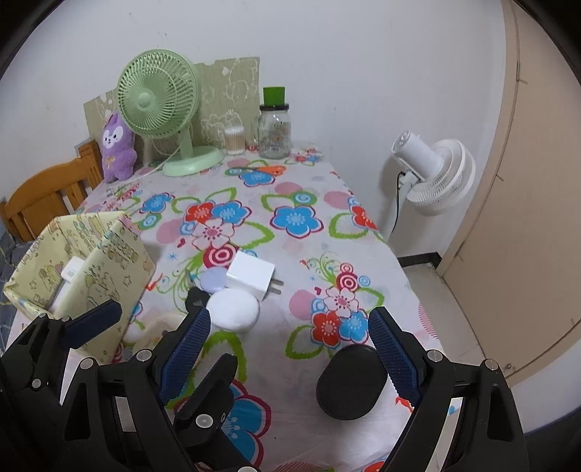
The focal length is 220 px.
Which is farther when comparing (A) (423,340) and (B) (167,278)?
(B) (167,278)

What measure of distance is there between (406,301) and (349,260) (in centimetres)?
9.2

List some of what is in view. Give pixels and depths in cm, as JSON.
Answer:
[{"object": "yellow patterned fabric box", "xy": [109, 269], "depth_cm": 17.5}, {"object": "white round case", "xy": [232, 309], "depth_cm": 21.2}, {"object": "white plug adapter", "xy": [251, 276], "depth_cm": 22.9}]

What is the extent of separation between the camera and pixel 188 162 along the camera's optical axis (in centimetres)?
49.1

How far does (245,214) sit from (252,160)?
0.793 ft

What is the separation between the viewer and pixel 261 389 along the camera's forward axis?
17.0 centimetres

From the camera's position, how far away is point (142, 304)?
8.91 inches

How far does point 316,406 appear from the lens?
0.520 ft

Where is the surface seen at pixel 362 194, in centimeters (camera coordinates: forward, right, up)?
(81.6, 28.8, 21.0)

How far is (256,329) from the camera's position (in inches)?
8.46

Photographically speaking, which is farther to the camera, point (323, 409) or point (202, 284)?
point (202, 284)

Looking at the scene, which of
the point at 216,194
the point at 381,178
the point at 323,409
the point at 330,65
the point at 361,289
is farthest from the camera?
the point at 381,178

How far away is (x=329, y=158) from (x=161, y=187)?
20.67 inches

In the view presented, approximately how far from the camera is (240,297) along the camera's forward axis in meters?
0.221

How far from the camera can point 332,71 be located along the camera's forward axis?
49.3cm

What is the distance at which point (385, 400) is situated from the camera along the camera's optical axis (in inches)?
6.15

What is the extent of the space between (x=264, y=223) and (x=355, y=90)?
21.43 inches

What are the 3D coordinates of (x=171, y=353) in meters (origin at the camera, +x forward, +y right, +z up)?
(0.073, -0.046, -0.042)
